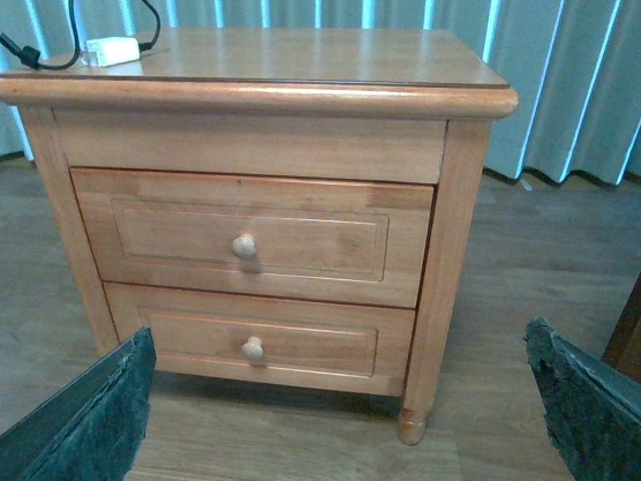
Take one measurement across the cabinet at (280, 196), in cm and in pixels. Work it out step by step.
True span ≈ 45.6 cm
Opposite edges: (24, 124), (464, 249)
Apparent span = √((464 - 24)² + (249 - 124)²) = 457 px
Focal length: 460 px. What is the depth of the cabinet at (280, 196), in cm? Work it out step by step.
Depth = focal length × true span / apparent span = 460 × 45.6 / 457 = 45.9 cm
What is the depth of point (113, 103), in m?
0.419
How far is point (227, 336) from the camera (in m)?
0.564
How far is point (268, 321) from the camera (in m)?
0.541
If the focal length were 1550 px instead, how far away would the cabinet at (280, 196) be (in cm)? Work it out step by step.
Depth = focal length × true span / apparent span = 1550 × 45.6 / 457 = 154.7 cm
